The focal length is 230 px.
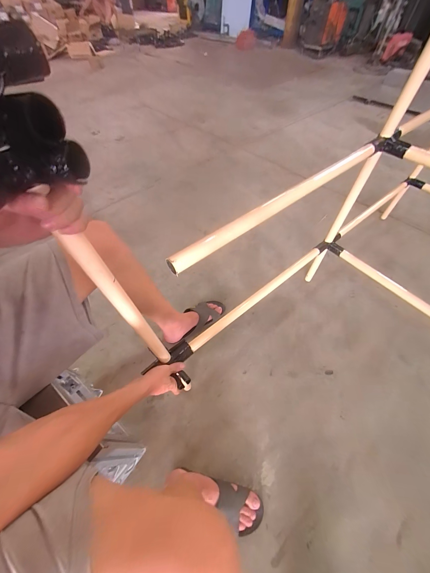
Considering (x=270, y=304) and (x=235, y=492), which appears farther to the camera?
(x=270, y=304)

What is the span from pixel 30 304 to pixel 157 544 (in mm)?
383

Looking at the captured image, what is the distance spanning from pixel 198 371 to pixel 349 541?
54.6cm

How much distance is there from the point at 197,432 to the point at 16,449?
0.53m

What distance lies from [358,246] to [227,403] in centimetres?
101.8

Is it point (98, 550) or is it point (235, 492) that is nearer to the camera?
point (98, 550)

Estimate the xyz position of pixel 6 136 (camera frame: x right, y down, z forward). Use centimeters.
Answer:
(-16.4, -11.8, 18.2)

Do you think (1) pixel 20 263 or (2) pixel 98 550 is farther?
(1) pixel 20 263

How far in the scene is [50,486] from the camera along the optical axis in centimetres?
27.1

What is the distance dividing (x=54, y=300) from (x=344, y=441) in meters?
0.81

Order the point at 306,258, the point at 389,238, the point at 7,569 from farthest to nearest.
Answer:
the point at 389,238 → the point at 306,258 → the point at 7,569

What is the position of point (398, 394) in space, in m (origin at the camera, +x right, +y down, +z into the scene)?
(0.572, 0.336, 0.720)

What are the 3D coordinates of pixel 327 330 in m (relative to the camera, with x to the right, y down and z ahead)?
(0.435, 0.169, 0.889)

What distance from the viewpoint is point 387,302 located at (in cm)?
94.0

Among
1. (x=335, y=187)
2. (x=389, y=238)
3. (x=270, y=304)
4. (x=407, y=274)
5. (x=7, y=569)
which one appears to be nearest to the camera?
(x=7, y=569)

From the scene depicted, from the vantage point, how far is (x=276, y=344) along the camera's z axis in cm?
83.4

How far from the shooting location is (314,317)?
93.2 centimetres

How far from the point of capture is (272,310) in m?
0.92

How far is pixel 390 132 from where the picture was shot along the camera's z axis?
0.55 m

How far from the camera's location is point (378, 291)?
0.97 metres

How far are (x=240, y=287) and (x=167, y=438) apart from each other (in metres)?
0.62

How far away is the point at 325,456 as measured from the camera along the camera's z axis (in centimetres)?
63.7

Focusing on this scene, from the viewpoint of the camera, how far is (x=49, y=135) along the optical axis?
17.9 cm
